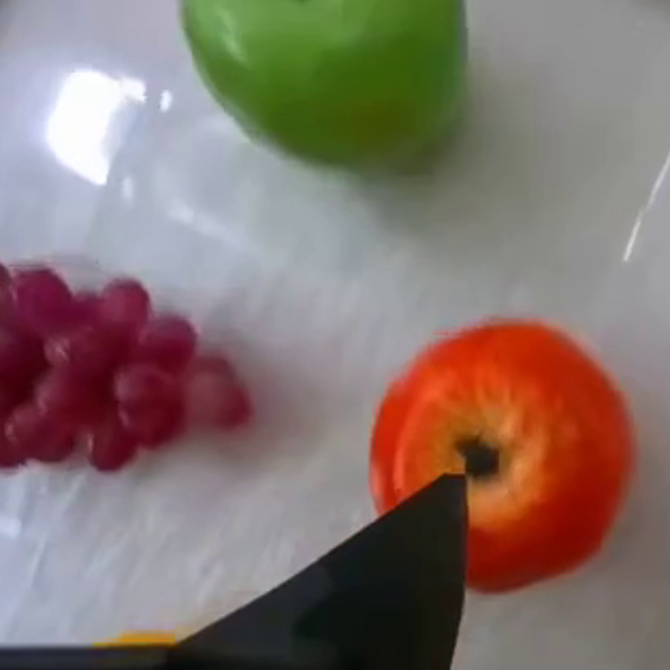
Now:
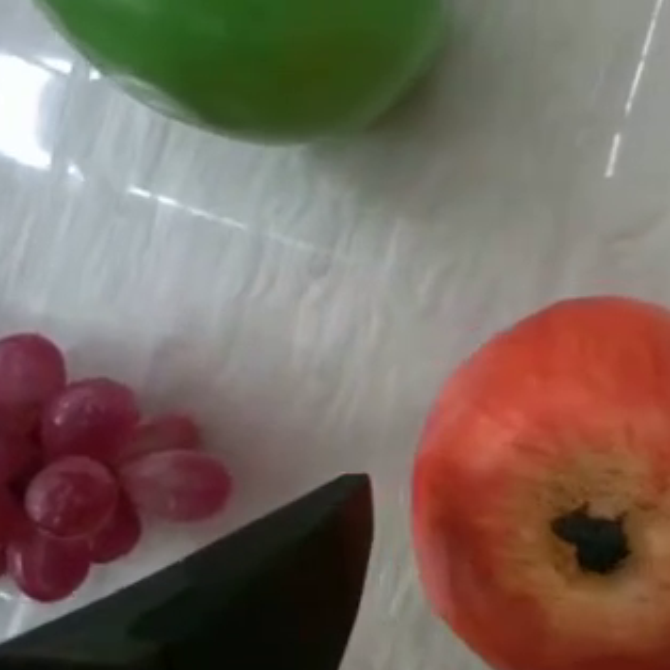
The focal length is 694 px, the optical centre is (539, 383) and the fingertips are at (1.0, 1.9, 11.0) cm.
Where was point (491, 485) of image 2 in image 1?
[425, 413]
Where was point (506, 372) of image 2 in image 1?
[451, 351]
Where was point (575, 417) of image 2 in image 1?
[485, 383]
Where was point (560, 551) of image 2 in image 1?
[456, 460]
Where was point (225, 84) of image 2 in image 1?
[295, 123]
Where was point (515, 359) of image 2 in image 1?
[458, 345]
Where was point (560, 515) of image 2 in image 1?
[461, 439]
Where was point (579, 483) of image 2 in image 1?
[478, 422]
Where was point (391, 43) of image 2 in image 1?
[418, 107]
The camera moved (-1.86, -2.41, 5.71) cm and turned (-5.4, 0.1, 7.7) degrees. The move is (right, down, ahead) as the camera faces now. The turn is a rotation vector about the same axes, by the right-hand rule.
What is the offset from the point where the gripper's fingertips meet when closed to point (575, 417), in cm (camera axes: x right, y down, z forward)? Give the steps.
Match in image 1: (485, 383)
Lens distortion: small
With the camera's turn undone = (485, 383) rotated by (5.4, -0.1, -7.7) degrees = (480, 325)
Disparity in x = 480 - 575 = -95 px
Pixels from centre = 480 - 539 = -59 px
Depth = (focal length * move right - pixels from centre * move ahead) / disparity = (694 * (-1.86) - (-59) * 5.71) / (-95) = (-1290.84 - (-336.89)) / (-95) = -953.95 / (-95) = 10.0 cm
Right of the camera = (x - centre x) * depth / focal length = (575 - 539) * 10.0 / 694 = 0.5 cm
Down from the camera = (y - centre y) * depth / focal length = (417 - 383) * 10.0 / 694 = 0.5 cm
From the fingertips = (right, down, depth) - fingertips = (0.5, 0.5, 10.0) - (1.0, 1.9, 11.0) = (-0.5, -1.4, -1.0) cm
Is that point where the fingertips would close? maybe
